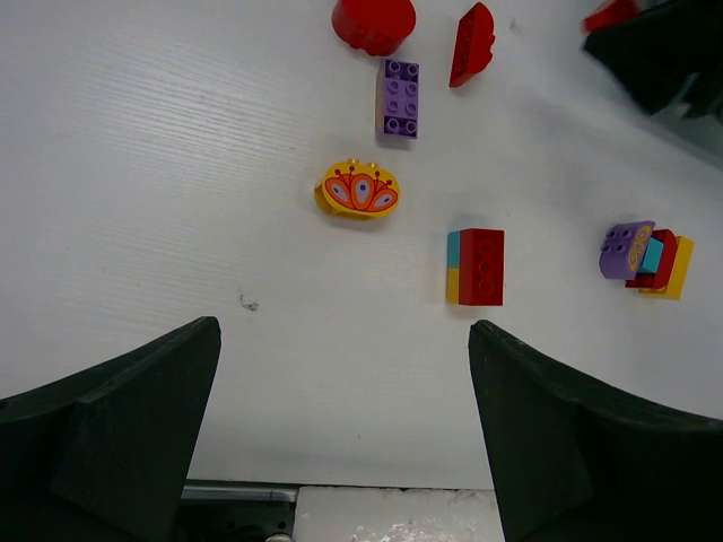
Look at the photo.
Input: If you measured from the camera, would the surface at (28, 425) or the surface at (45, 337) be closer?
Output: The surface at (28, 425)
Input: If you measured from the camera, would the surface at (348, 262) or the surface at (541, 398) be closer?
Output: The surface at (541, 398)
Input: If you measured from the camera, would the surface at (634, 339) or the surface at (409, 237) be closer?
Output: The surface at (409, 237)
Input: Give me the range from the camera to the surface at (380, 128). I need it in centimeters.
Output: 36.2 cm
